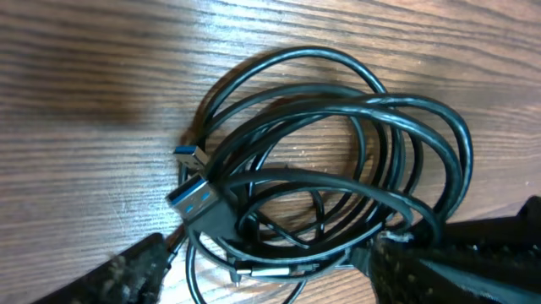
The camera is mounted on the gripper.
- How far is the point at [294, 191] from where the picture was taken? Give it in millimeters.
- Seen from the camera, the point at [294, 191] lies at a depth of 137 mm.
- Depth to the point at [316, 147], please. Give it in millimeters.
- The distance between the lens and the point at [316, 147] is 158 mm.
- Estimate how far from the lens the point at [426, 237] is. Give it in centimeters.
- The point at [426, 237] appears at a camera distance of 13.4 cm.
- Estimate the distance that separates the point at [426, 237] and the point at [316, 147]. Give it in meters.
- distance from the point at [426, 237] to the point at [316, 147] is roughly 0.072 m
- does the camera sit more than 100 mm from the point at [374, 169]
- Yes
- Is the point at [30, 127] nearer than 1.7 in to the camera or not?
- No
